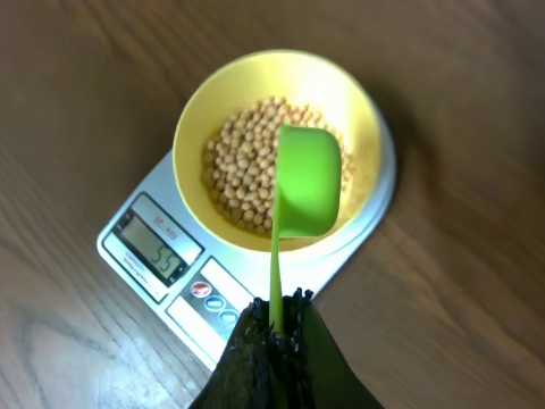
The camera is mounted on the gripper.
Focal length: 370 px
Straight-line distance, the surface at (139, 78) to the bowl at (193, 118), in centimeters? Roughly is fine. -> around 13 cm
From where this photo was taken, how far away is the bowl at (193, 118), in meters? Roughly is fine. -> around 0.22 m
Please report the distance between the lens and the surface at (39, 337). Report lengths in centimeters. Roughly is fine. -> around 29 cm
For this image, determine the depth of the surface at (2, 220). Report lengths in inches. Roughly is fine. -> around 12 in
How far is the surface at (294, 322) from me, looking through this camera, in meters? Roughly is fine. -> around 0.08 m
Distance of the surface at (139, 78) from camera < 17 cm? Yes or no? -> no
